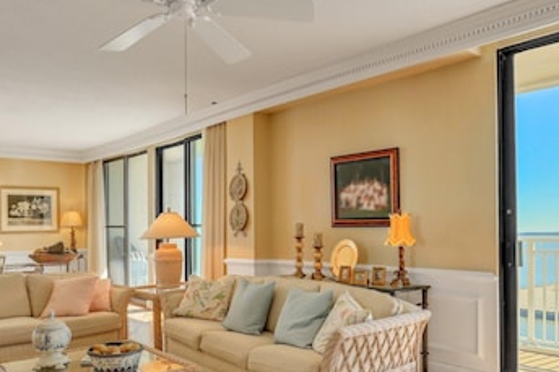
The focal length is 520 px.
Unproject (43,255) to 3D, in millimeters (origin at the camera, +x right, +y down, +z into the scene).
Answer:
(-3665, 1097, 7989)

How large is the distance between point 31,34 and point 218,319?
102 inches

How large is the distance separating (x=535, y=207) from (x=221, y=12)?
2833mm

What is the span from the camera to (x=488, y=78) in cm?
396

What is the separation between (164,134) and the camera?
7396 millimetres

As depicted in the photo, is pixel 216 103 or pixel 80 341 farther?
pixel 216 103

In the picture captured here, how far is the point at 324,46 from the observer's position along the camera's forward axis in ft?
14.2

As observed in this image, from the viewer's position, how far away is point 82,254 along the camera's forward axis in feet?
30.9

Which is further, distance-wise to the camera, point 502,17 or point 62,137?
point 62,137

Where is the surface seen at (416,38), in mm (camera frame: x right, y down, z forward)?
(1062, -1130, 4093)

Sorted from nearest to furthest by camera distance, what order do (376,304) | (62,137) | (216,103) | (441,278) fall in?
(376,304)
(441,278)
(216,103)
(62,137)

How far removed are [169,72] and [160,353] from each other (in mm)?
2716

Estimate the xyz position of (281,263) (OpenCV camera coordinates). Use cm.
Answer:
(3, 86, 559)

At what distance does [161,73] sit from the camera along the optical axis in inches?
196

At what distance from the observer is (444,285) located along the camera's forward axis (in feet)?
13.4

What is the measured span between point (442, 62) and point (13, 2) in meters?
3.05

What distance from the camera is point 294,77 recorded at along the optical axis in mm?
5148

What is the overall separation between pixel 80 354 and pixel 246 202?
282 centimetres

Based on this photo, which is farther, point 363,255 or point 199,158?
point 199,158

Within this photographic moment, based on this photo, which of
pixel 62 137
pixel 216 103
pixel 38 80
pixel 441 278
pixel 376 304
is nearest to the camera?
pixel 376 304

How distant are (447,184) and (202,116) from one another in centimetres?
343

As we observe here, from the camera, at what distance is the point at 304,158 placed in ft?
18.0

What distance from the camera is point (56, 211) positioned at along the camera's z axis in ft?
31.1
